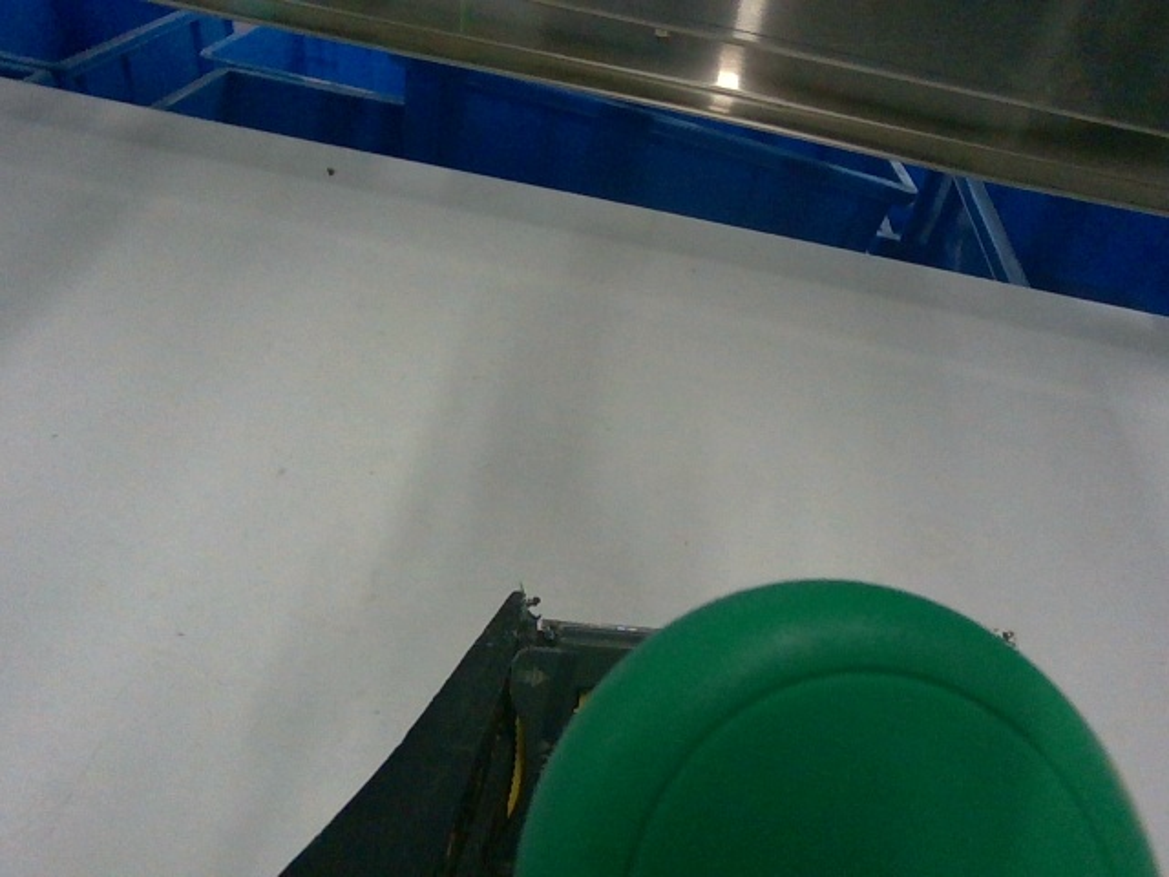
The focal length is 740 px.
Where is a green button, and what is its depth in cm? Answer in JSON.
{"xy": [842, 748], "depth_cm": 5.8}
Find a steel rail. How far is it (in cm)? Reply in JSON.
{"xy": [822, 72], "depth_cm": 31.6}
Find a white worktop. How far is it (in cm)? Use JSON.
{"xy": [368, 368], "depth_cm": 31.7}
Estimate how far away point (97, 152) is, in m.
0.38
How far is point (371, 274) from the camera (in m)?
0.35
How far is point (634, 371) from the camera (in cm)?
33.7
